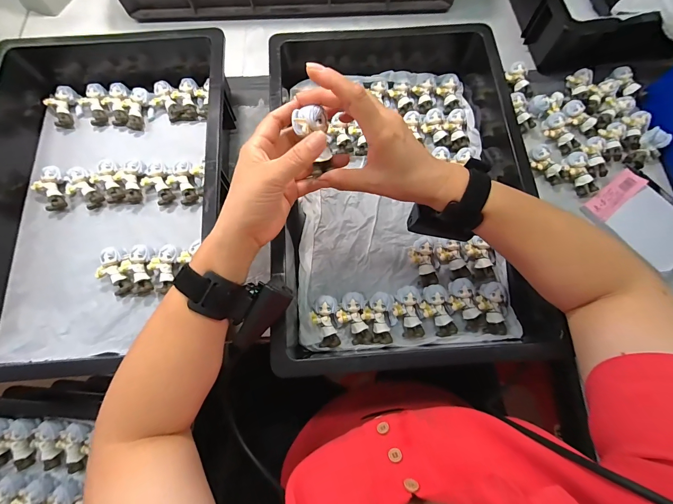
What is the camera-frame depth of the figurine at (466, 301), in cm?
39.1
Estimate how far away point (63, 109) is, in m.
0.46
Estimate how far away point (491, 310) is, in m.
0.37
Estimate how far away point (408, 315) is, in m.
0.38
